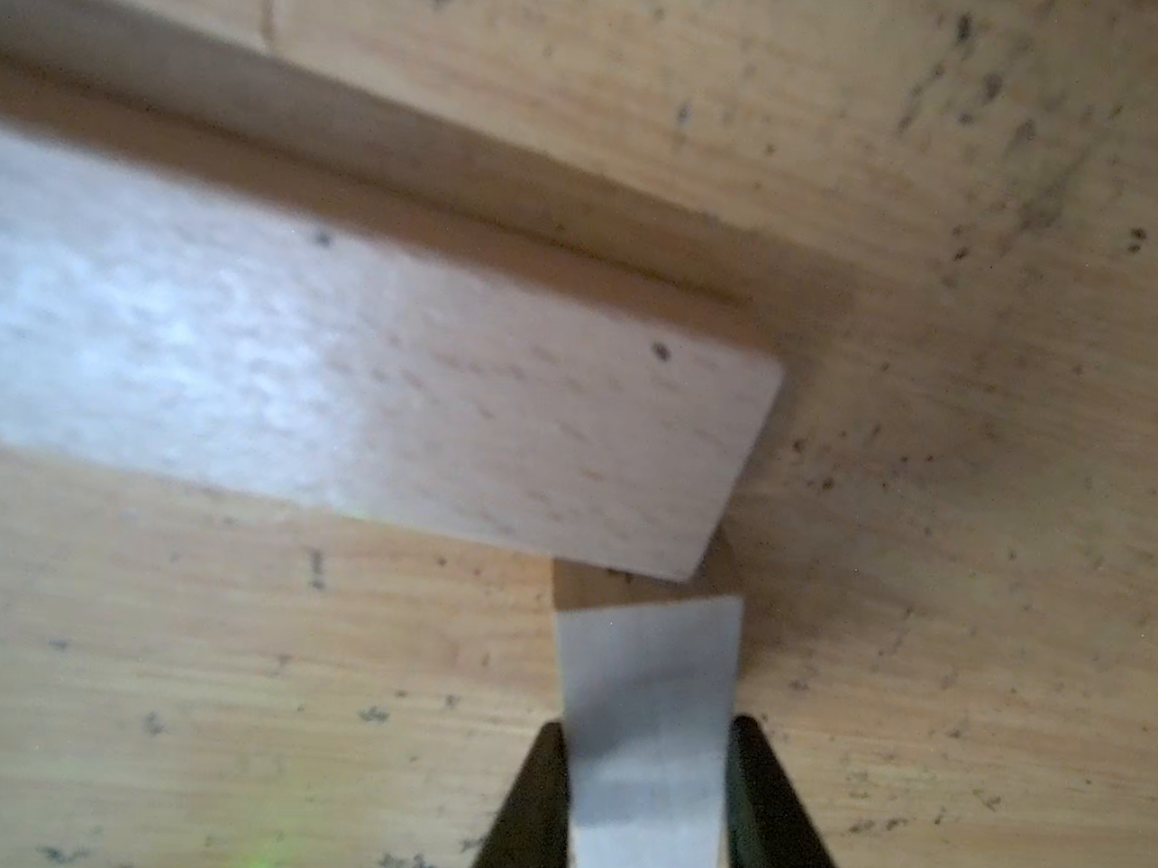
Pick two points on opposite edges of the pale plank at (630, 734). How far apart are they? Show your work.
Actual span: about 2.2 cm
Opposite edges: (566, 739), (727, 727)
Span in pixels = sqrt((727 - 566)^2 + (739 - 727)^2) = 161 px
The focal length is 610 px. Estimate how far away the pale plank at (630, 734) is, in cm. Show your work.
Distance from the camera = focal length * actual span / span in pixels = 610 * 2.2 / 161 = 8.3 cm
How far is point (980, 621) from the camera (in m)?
0.098
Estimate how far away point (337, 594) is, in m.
0.083
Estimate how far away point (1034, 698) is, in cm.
10.9
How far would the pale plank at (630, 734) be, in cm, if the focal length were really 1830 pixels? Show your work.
Distance from the camera = focal length * actual span / span in pixels = 1830 * 2.2 / 161 = 25.0 cm
